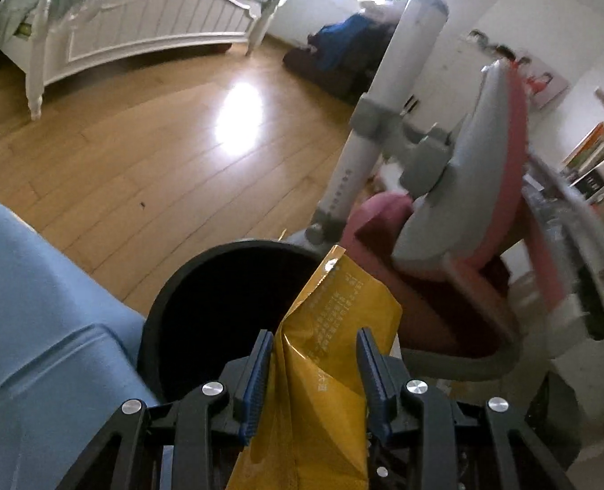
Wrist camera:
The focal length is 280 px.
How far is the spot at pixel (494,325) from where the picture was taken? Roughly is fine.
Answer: about 29 centimeters
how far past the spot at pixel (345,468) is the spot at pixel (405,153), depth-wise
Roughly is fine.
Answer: about 32 centimeters
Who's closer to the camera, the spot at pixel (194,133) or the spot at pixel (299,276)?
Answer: the spot at pixel (299,276)
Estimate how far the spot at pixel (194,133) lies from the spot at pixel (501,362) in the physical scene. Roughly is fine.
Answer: about 130 centimeters
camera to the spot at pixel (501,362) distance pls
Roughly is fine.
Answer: about 31 centimeters
